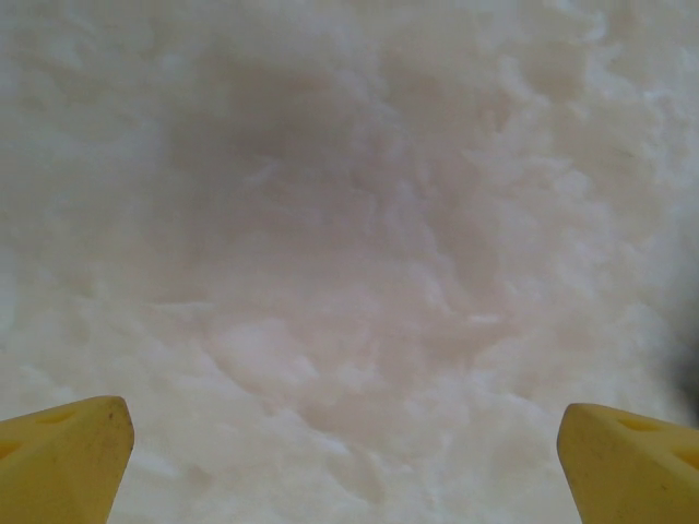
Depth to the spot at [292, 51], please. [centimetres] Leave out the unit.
19.2
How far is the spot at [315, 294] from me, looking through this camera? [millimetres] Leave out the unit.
182
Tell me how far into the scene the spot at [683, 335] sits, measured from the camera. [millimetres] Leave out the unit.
219
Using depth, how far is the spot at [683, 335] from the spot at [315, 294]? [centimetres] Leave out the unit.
19.2
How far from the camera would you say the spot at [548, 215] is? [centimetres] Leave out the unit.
21.0
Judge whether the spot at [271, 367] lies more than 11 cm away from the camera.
yes
